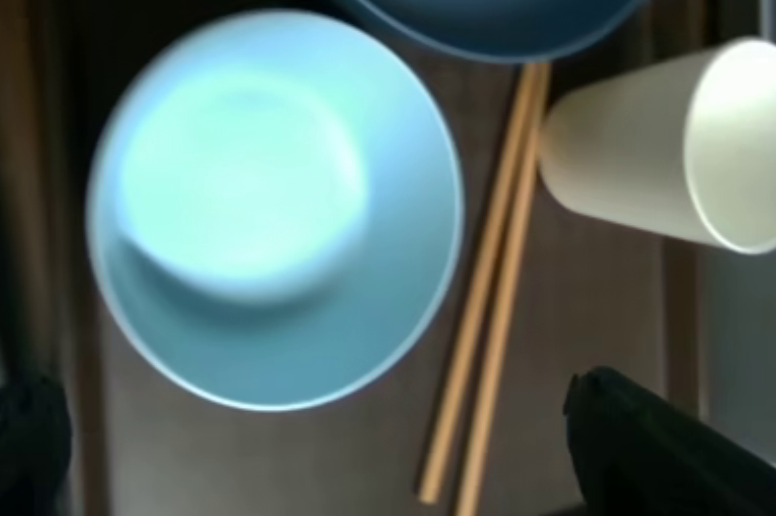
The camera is 230 mm above the table.
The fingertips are 143 mm off the table.
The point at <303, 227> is 0 mm above the table.
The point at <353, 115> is 20 mm above the table.
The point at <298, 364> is 31 mm above the table.
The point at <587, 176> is 34 mm above the table.
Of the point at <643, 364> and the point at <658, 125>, the point at <643, 364> is lower.
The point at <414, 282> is 38 mm above the table.
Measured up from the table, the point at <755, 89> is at 73 mm.
